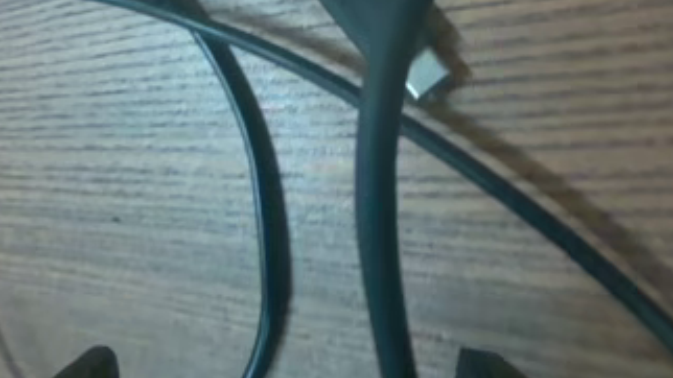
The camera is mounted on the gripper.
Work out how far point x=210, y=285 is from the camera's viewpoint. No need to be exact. 15 centimeters.
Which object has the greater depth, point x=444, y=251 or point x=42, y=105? Point x=42, y=105.
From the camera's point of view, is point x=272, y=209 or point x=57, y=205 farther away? Point x=57, y=205.
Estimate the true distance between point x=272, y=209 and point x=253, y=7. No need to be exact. 4 centimeters.
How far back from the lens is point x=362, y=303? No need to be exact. 13 centimeters.
